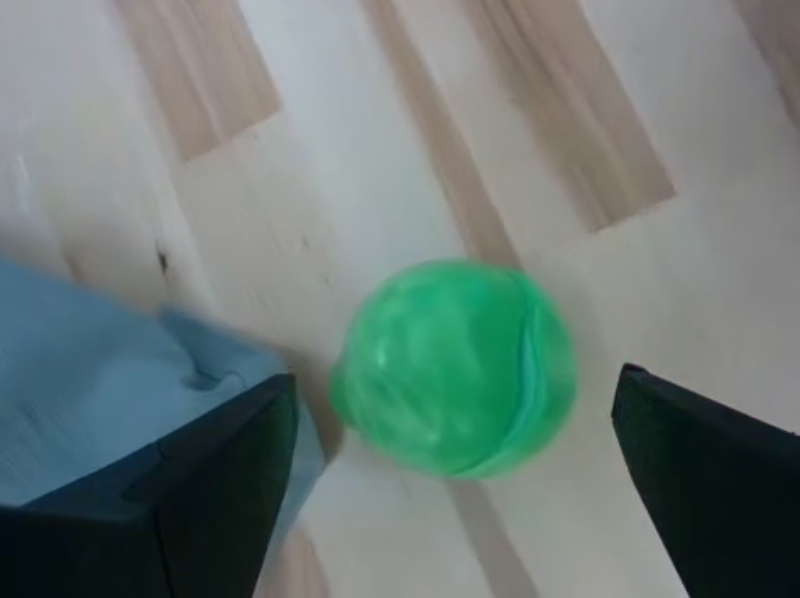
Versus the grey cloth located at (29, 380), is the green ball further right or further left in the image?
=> right
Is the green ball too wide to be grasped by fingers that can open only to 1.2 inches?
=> yes
